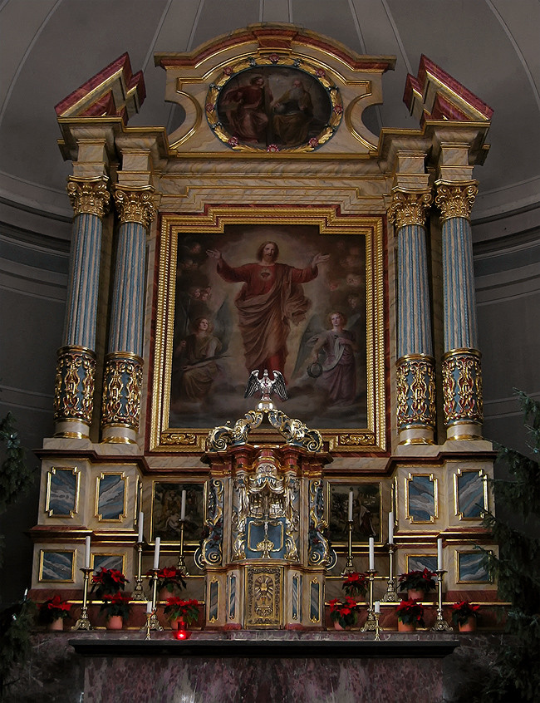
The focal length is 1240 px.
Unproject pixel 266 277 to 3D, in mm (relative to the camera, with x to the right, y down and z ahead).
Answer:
(-43, -846, 14125)

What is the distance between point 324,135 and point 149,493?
4760 mm

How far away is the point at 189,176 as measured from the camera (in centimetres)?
1454

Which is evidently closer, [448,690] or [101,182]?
[448,690]

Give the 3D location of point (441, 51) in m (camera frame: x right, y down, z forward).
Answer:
(2.15, -3.75, 15.53)

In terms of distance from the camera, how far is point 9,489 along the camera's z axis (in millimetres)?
11094

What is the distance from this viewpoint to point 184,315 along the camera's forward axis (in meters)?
13.9

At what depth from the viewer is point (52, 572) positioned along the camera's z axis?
39.0ft

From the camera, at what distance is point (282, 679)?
920cm

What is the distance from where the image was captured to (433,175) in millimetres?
14211

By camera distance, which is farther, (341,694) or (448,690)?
(448,690)

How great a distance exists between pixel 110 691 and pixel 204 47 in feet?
27.7

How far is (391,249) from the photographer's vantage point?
14.1 metres

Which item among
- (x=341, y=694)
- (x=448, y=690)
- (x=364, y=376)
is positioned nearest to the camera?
(x=341, y=694)

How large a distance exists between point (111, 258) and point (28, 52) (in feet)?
10.4

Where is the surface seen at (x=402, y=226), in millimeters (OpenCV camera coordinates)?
(1479, -1396, 13859)

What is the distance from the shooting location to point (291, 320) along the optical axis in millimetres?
13883

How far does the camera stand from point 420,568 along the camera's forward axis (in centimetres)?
1211

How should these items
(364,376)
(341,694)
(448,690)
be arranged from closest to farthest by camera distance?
(341,694)
(448,690)
(364,376)

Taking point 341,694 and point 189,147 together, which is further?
point 189,147

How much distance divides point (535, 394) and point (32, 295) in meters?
6.08

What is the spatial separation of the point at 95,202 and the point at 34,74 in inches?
103

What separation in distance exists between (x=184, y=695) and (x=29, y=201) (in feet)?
25.8
